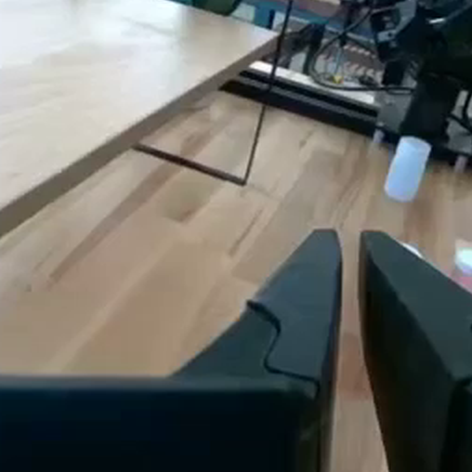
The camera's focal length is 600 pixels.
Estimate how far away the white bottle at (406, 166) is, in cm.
61.9
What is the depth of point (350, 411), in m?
0.343
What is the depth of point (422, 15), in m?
0.678
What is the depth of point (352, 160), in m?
0.681
